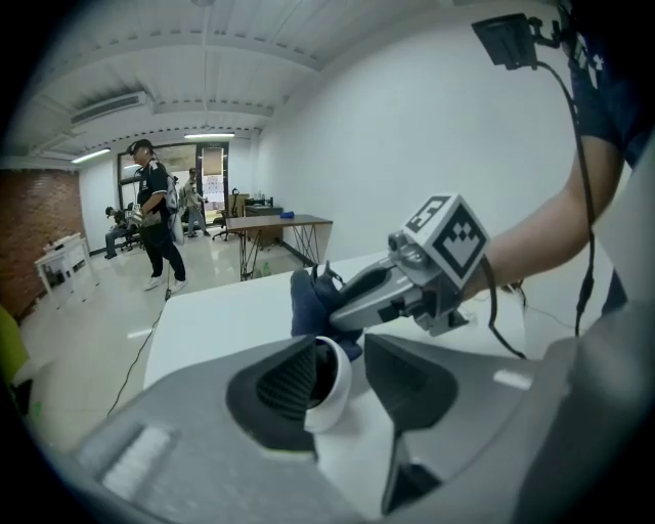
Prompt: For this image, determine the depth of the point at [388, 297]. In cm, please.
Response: around 14.9 cm

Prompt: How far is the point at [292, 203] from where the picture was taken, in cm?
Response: around 227.0 cm

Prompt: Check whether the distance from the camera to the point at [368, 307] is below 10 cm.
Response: no

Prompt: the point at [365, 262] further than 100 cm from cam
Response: no

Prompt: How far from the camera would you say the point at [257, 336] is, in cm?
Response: around 24.3 cm

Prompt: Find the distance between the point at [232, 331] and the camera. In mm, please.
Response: around 242 mm

